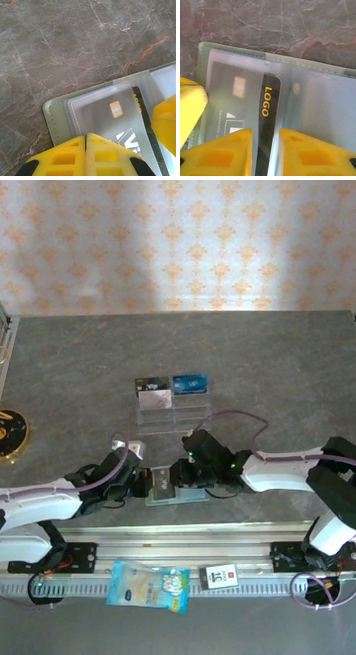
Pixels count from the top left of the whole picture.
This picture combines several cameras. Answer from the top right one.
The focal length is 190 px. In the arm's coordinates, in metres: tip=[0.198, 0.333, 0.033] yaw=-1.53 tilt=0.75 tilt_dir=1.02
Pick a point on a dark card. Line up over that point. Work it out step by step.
Dark card: at (270, 120)
Spot straight below the gripper: (277, 131)
Gap right in the picture ≈ -0.005 m
Gap up in the picture ≈ 0.004 m
Picture right, in the arm's axes = (cos(yaw), sin(yaw)) = (cos(-1.53), sin(-1.53)) = (0.041, -0.999)
Picture up, in the arm's axes = (-sin(yaw), cos(yaw)) = (0.999, 0.041)
Move = gap right * picture right + gap up * picture up = -0.005 * (0.041, -0.999) + 0.004 * (0.999, 0.041) = (0.004, 0.005) m
Goal = tip + move = (0.198, 0.333) + (0.004, 0.005) = (0.202, 0.338) m
Distance to move = sqrt(0.004^2 + 0.005^2) = 0.006 m
Lined up to begin with (within 0.02 m)? 0.006 < 0.02, so yes
